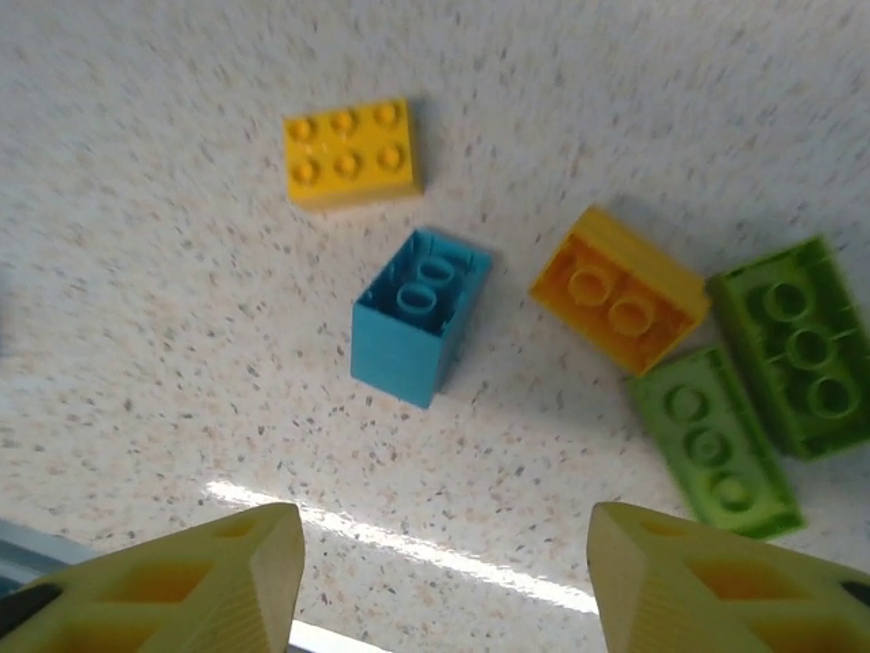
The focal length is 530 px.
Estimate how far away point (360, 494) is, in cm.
20.5
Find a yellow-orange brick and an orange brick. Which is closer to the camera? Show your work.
Yellow-orange brick: pixel (351, 153), depth ~ 19.3 cm
Orange brick: pixel (619, 289), depth ~ 16.7 cm
Comparison: 16.7 < 19.3
Closer: orange brick
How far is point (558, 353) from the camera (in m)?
0.196
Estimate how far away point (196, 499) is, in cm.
21.7
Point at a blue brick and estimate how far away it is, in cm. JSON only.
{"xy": [419, 316], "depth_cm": 17.4}
